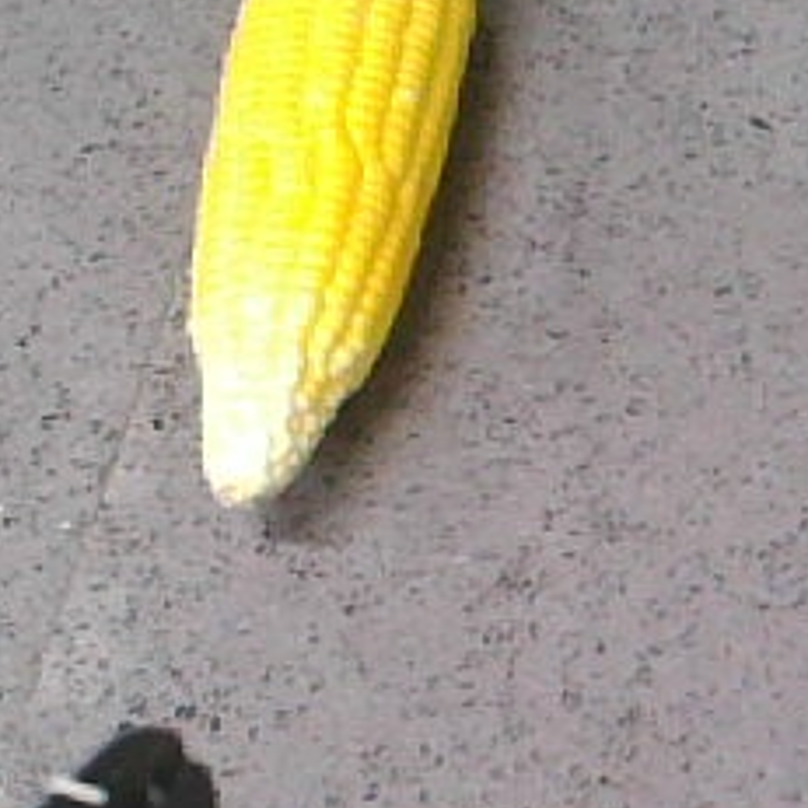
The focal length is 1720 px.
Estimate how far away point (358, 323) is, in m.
0.329
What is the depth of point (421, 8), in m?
0.369
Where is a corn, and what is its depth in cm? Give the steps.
Position in the image: (341, 78)
Edge pixels: (213, 131), (435, 180)
Size in pixels = sqrt((435 - 213)**2 + (180 - 131)**2) = 227 px
Real size ~ 4.5 cm
Distance = focal length * real size / size in pixels = 1720 * 4.5 / 227 = 34.1 cm
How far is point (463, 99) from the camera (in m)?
0.407
